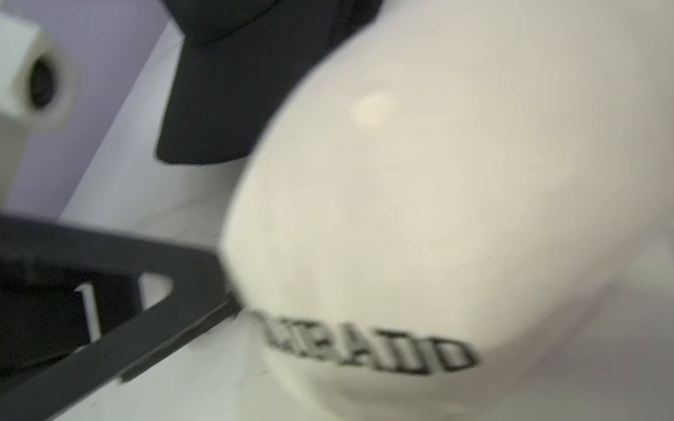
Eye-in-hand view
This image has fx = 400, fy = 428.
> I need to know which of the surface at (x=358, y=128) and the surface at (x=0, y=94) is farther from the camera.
surface at (x=0, y=94)
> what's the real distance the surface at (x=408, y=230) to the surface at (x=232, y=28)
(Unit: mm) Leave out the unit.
222
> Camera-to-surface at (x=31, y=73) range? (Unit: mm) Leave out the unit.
170
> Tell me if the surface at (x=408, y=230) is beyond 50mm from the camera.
yes
